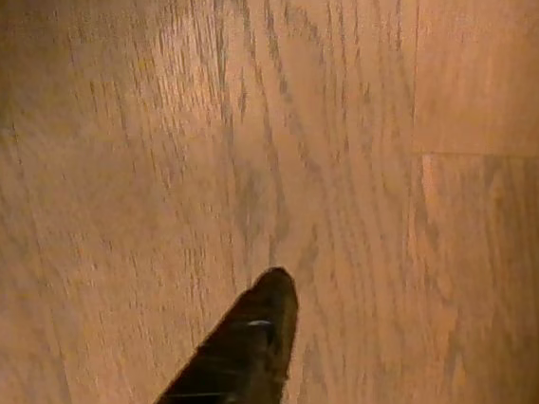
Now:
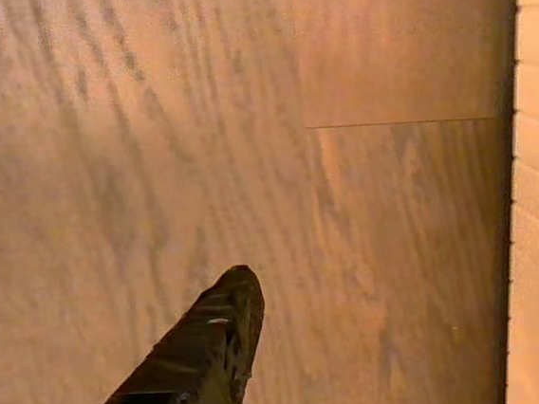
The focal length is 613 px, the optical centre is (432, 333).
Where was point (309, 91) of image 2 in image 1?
[421, 123]
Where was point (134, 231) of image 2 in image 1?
[262, 224]
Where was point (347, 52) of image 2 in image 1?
[456, 94]
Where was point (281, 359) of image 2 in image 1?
[363, 347]
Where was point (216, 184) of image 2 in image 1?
[334, 192]
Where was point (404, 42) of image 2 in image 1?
[504, 90]
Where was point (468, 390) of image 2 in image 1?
[518, 394]
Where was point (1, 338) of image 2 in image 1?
[140, 302]
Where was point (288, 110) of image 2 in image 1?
[401, 137]
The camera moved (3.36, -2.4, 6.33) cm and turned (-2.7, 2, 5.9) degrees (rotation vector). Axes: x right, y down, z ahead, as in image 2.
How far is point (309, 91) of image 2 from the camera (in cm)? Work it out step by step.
Match in image 1: (421, 123)
Lens distortion: small
Corrected for the turn = (421, 123) rotated by (2.7, -2, -5.9) degrees = (376, 93)
Disparity in x = 376 - 309 = 67 px
Pixels from centre = 376 - 432 = -56 px
Depth = (focal length × move right - pixels from centre × move ahead) / disparity = (613 × 3.36 - (-56) × 6.33) / 67 = (2059.68 - (-354.48)) / 67 = 2414.16 / 67 = 36.0 cm
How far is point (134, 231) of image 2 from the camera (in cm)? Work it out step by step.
Match in image 1: (262, 224)
Lens distortion: small
Corrected for the turn = (262, 224) rotated by (2.7, -2, -5.9) degrees = (225, 212)
Disparity in x = 225 - 134 = 91 px
Pixels from centre = 225 - 432 = -207 px
Depth = (focal length × move right - pixels from centre × move ahead) / disparity = (613 × 3.36 - (-207) × 6.33) / 91 = (2059.68 - (-1310.31)) / 91 = 3369.99 / 91 = 37.0 cm
